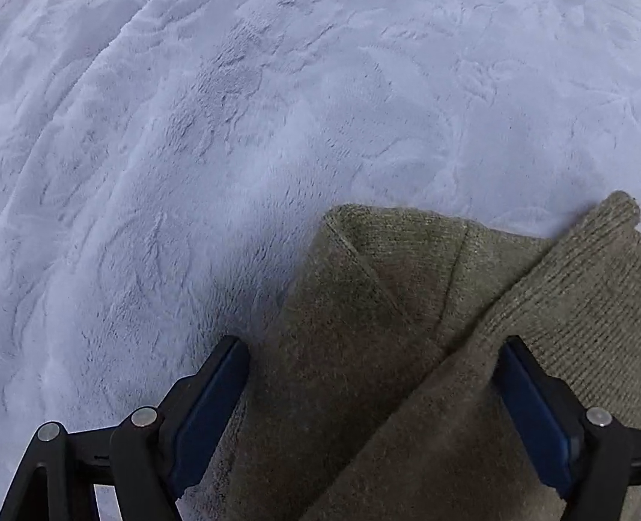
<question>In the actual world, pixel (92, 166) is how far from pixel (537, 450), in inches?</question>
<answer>6.6 inches</answer>
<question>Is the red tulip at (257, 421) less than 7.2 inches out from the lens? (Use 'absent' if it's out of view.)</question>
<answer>absent</answer>
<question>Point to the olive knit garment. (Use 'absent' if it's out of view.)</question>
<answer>(498, 404)</answer>
